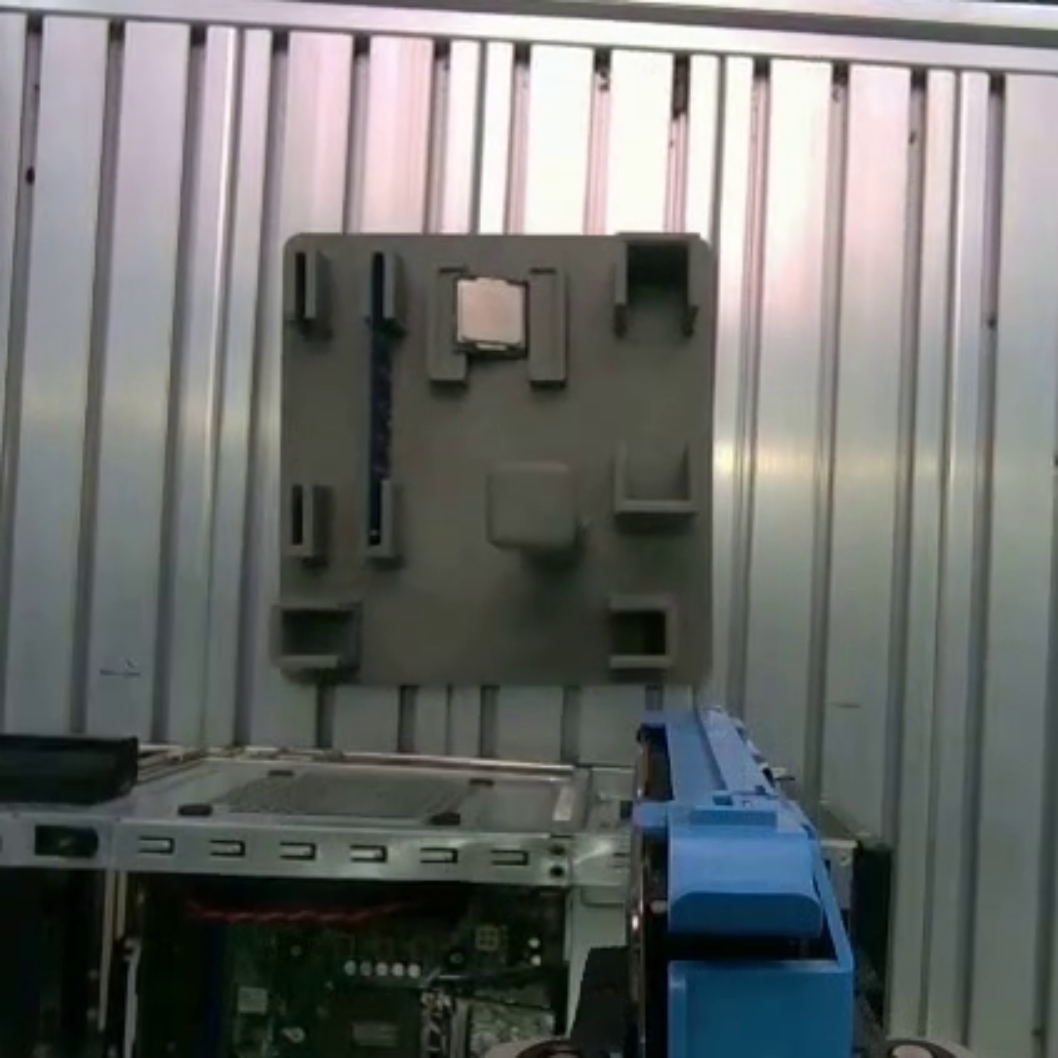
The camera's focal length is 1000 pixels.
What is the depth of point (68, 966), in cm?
45.4
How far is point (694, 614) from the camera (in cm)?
48.5
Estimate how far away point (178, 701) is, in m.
0.48
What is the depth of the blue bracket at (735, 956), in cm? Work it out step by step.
Real size ≈ 2.1 cm
Edge pixels: (671, 962), (848, 946)
Apparent size = √((848 − 671)² + (962 − 946)²) = 178 px
Distance = focal length × real size / apparent size = 1000 × 2.1 / 178 = 11.8 cm
